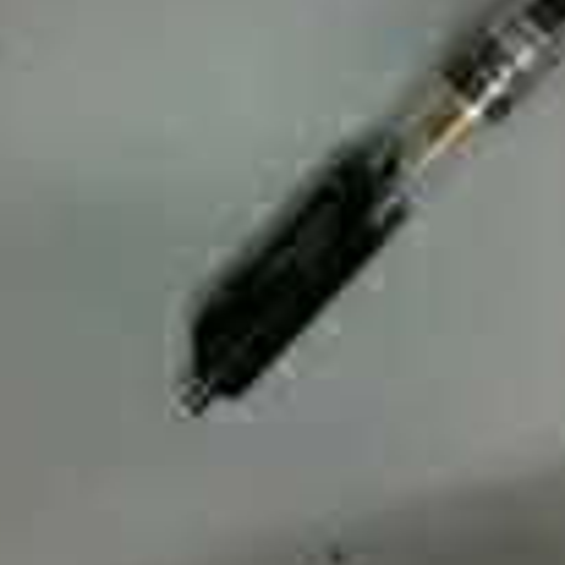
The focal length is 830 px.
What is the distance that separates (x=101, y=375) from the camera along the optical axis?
0.166 meters

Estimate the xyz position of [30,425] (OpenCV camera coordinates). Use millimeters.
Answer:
(-52, 29, 172)

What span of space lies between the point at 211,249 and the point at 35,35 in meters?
0.046

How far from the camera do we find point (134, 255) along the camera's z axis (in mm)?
154

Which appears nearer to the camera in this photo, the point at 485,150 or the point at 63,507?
the point at 485,150

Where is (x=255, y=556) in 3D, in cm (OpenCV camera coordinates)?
(-0.6, 6.0, 18.2)

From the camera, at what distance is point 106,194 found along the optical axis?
0.150 metres

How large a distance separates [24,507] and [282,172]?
9.6cm

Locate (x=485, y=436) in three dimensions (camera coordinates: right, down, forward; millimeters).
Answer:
(40, 31, 164)

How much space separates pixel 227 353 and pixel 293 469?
35mm

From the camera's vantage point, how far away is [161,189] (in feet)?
0.487

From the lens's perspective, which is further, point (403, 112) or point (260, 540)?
point (260, 540)

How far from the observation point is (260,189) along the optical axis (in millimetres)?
147

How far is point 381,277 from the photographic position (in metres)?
0.152

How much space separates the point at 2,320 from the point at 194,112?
57mm

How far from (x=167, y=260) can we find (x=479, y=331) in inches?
2.36

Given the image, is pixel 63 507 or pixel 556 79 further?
pixel 63 507

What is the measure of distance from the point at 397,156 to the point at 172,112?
3.9 cm

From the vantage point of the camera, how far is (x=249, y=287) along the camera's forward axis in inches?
5.84

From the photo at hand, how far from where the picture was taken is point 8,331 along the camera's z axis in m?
0.163

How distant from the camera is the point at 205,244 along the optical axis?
15.2 centimetres
